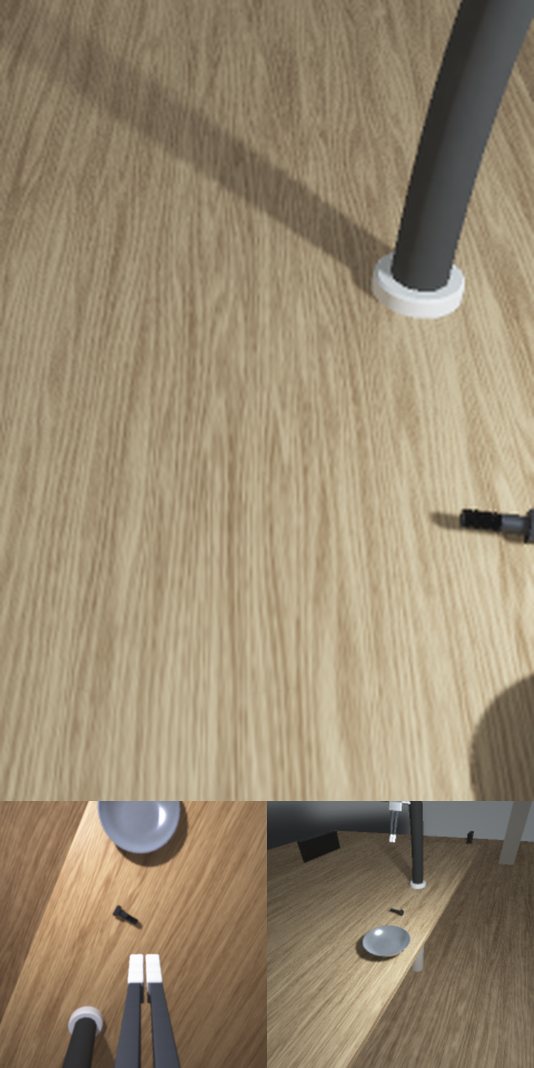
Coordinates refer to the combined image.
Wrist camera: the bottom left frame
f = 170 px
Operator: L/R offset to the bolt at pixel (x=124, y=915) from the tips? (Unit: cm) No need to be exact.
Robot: left 4
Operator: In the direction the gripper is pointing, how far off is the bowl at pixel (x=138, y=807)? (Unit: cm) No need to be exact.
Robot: 35
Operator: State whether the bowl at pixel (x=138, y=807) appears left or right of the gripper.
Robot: left
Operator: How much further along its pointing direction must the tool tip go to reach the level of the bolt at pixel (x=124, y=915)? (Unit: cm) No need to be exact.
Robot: 28
